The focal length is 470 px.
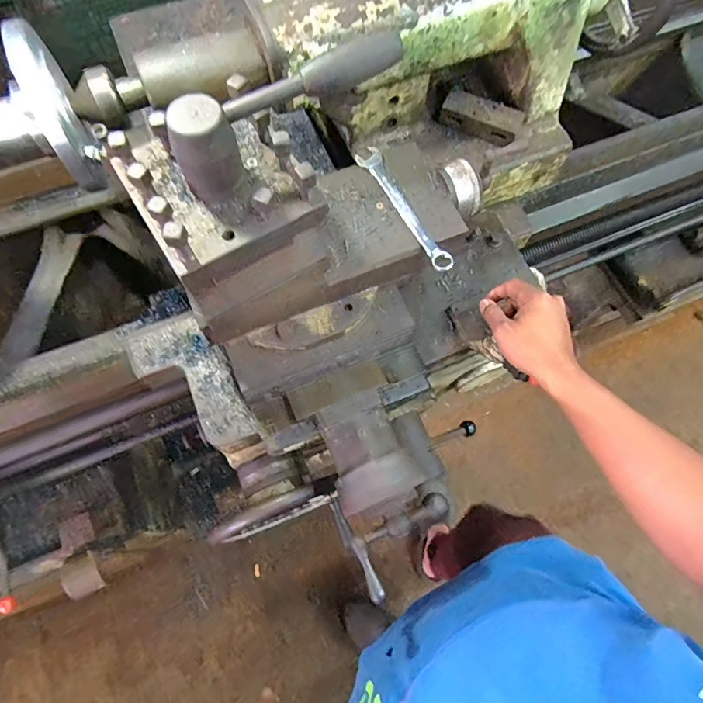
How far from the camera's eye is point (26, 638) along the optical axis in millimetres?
1244

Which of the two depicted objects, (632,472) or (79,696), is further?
(79,696)

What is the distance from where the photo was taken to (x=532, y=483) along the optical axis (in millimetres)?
1379

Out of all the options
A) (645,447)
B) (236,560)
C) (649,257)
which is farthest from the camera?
(236,560)

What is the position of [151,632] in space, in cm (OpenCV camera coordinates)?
(-54.7, 77.0, 128.9)

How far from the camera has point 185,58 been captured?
48.8 cm

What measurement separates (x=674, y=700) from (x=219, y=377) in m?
0.498

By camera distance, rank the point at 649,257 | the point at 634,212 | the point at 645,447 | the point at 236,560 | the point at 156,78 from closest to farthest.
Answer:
the point at 645,447, the point at 156,78, the point at 634,212, the point at 649,257, the point at 236,560

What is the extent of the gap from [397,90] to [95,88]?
0.350 meters

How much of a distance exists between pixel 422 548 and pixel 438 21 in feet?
3.994

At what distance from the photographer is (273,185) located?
0.406 meters

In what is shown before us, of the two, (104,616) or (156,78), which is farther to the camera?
(104,616)

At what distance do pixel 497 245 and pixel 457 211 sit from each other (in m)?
0.147

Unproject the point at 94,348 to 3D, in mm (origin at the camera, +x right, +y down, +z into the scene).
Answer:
(-363, -4, 665)

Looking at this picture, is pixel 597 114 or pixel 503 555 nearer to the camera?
pixel 503 555

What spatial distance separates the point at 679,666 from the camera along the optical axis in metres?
0.283

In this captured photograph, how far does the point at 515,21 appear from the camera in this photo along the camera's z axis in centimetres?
56.8

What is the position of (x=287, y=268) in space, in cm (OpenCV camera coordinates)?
(-6.5, -8.5, 48.1)

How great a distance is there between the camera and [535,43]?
60.1 cm

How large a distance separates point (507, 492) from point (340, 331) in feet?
3.516

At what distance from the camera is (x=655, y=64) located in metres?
1.095

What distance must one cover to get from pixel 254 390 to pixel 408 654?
360 millimetres

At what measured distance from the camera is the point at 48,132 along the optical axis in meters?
0.440
